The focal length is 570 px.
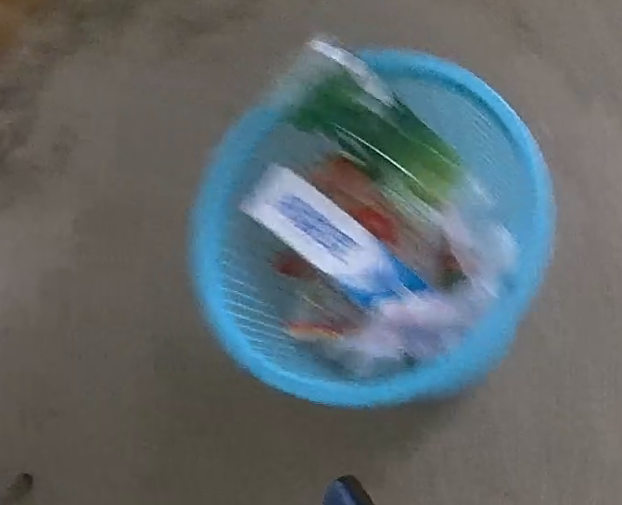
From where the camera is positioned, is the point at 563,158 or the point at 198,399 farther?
the point at 198,399

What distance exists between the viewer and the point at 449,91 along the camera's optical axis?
0.378 meters

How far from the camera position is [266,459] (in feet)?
1.837

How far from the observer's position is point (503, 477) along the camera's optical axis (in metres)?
0.458

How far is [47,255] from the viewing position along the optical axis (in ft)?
2.756

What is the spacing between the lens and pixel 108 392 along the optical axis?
0.686m

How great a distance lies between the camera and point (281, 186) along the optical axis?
1.397 feet

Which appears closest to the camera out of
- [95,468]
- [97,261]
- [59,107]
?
[95,468]

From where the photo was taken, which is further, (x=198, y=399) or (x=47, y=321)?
(x=47, y=321)

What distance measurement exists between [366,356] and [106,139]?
2.161ft

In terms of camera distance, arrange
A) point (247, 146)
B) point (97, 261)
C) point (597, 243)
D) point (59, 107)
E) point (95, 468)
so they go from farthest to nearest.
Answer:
point (59, 107), point (97, 261), point (95, 468), point (597, 243), point (247, 146)

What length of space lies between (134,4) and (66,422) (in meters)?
0.772

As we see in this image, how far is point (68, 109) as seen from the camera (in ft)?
3.149

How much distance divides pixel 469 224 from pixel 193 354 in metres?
0.380

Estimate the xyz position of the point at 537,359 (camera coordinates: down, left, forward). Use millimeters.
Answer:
(85, -209, 483)

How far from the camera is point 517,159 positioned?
1.130 feet

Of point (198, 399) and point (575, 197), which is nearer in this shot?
point (575, 197)

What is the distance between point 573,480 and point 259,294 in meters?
0.316

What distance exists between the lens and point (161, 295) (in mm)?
704

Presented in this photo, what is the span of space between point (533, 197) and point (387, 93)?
0.400 feet

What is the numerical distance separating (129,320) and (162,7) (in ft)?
1.895

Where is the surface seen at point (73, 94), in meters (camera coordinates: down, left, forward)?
(-0.309, 0.420, 0.971)

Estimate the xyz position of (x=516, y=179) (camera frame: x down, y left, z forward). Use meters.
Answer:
(-0.051, -0.138, 0.358)
